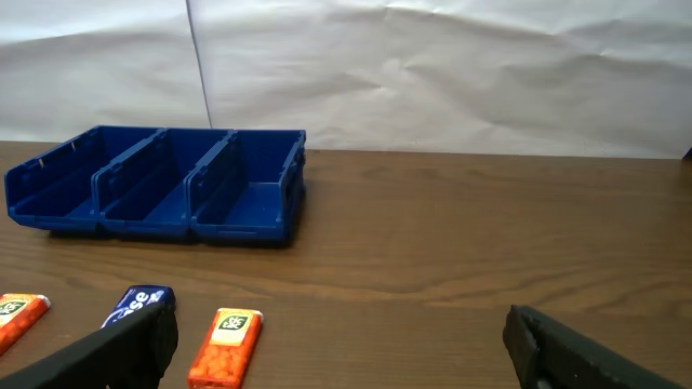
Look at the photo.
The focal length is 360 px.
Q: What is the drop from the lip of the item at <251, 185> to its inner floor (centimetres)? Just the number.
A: 7.9
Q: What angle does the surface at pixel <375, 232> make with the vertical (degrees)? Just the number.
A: 90
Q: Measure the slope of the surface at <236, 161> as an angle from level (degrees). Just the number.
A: 90
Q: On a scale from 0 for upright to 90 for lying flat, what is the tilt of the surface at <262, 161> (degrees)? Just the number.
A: 2
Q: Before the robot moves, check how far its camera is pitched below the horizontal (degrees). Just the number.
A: 30
